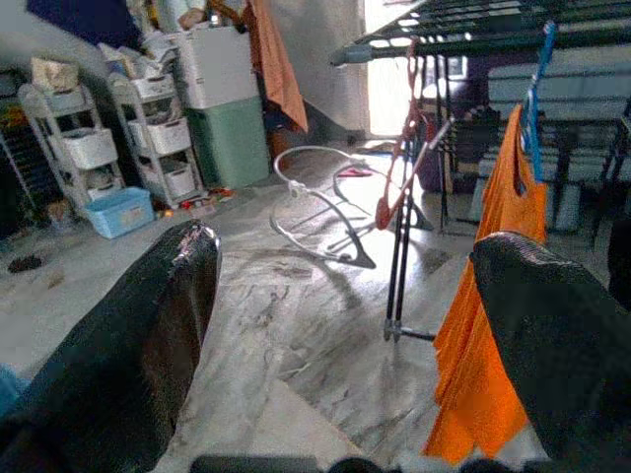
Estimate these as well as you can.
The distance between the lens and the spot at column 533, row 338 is 8 cm.
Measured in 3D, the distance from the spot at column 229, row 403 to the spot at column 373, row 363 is 39 cm.
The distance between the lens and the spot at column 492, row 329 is 10 cm.
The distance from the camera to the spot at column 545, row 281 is 7 cm.
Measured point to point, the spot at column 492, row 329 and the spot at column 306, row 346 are 110 cm apart.
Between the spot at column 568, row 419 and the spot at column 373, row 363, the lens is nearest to the spot at column 568, row 419.
